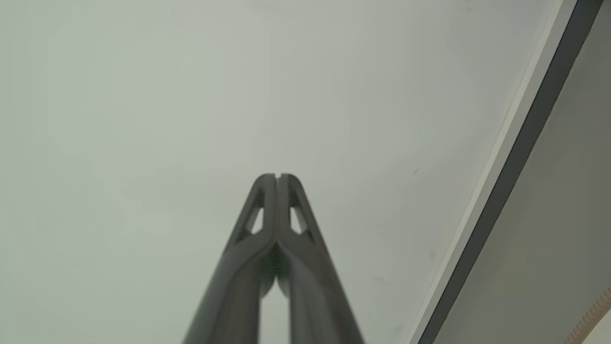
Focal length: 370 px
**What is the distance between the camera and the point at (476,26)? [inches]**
21.3

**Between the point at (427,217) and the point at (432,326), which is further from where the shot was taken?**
point at (432,326)

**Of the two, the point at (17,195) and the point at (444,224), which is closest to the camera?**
point at (17,195)

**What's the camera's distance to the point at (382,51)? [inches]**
21.4

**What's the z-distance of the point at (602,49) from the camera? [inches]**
21.2

